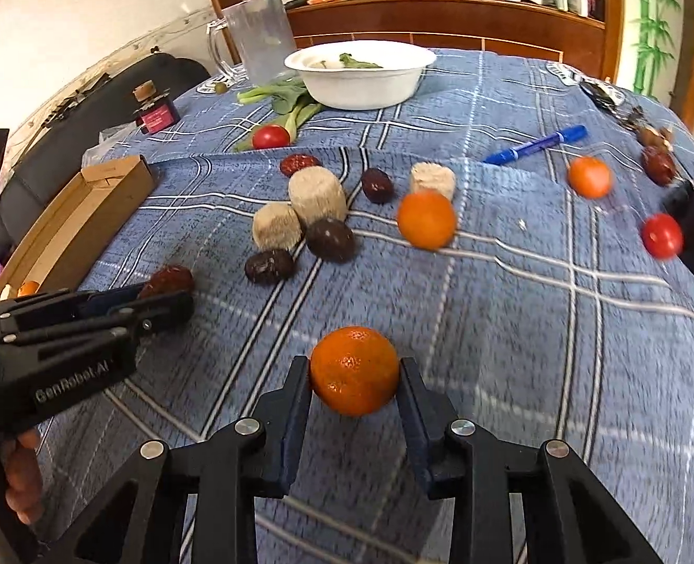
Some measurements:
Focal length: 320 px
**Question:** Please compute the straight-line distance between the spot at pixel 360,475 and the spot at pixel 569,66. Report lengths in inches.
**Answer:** 22 in

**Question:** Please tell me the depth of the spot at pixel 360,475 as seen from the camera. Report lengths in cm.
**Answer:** 11 cm

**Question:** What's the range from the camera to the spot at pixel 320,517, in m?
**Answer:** 0.10 m

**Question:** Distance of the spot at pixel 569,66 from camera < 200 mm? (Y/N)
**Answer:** N

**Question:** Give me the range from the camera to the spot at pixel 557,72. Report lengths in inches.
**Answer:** 11 in

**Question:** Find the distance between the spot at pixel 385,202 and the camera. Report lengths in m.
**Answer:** 0.20 m

